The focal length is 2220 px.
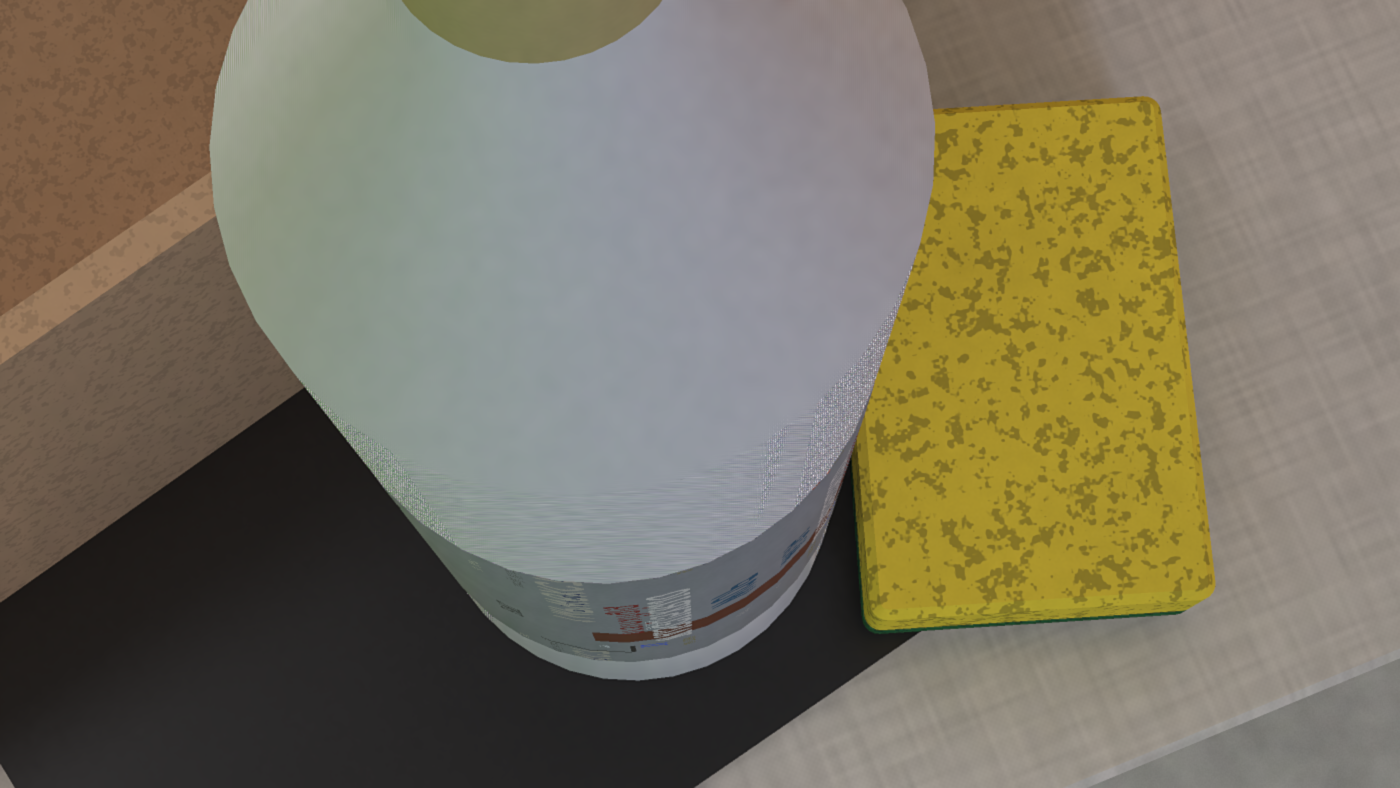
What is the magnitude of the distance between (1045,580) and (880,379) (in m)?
0.055

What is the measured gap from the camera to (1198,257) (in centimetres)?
51.0

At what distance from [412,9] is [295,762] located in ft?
1.009

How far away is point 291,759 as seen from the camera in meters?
0.483

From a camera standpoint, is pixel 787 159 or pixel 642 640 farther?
pixel 642 640

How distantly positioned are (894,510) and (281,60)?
0.246 m

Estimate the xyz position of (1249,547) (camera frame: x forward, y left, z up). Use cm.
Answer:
(49.5, -12.2, -3.4)

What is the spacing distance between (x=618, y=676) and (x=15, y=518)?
0.130m

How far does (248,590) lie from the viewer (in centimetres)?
49.1

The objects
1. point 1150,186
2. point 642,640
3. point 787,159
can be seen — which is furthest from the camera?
point 1150,186

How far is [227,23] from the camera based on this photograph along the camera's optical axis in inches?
20.48

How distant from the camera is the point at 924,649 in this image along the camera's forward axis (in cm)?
49.1

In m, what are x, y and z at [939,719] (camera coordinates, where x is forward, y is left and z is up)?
(0.487, -0.052, -0.071)

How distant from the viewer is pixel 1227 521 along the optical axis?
0.497 m

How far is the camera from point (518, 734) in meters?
0.484

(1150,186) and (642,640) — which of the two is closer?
(642,640)

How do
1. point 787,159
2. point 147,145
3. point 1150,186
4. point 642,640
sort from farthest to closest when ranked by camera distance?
point 147,145 > point 1150,186 > point 642,640 > point 787,159

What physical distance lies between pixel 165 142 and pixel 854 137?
0.301 m

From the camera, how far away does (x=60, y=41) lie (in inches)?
20.45

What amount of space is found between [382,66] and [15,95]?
0.324 metres

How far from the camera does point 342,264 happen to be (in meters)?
0.244

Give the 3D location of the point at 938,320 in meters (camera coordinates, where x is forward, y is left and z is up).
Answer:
(0.476, -0.051, 0.016)
